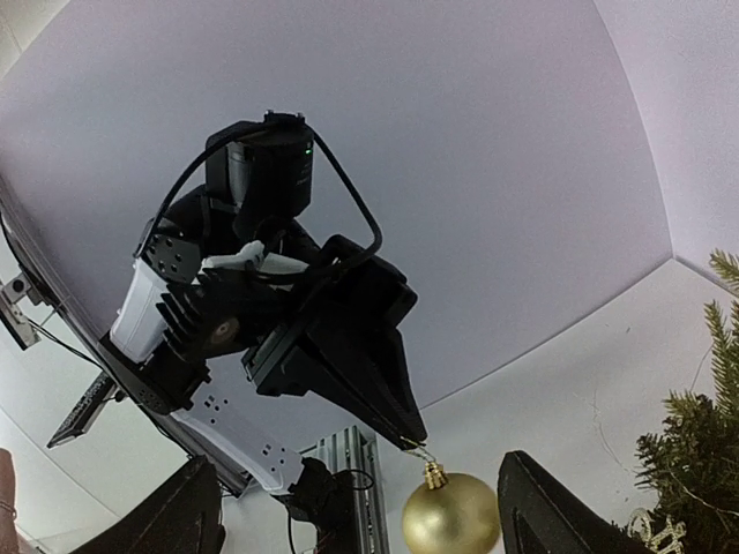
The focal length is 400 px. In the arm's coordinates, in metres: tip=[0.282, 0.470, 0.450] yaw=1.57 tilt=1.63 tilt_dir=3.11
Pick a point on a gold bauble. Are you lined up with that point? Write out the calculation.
Gold bauble: at (450, 514)
Going straight down, the gripper lands: below the image
Offset right in the image ≈ -0.002 m
Offset up in the image ≈ 0.039 m
Image right, in the arm's axes = (cos(yaw), sin(yaw)) = (cos(1.57), sin(1.57)) = (0.001, 1.000)
Image up, in the arm's axes = (-sin(yaw), cos(yaw)) = (-1.000, 0.001)
Move = offset right × image right + offset up × image up = -0.002 × (0.001, 1.000) + 0.039 × (-1.000, 0.001) = (-0.039, -0.002) m
Target = tip + move = (0.282, 0.470) + (-0.039, -0.002) = (0.243, 0.468) m
Distance to move = √((-0.039)² + (-0.002)²) = 0.039 m
Lined up (within 0.02 m)? 0.039 ≥ 0.02, so no
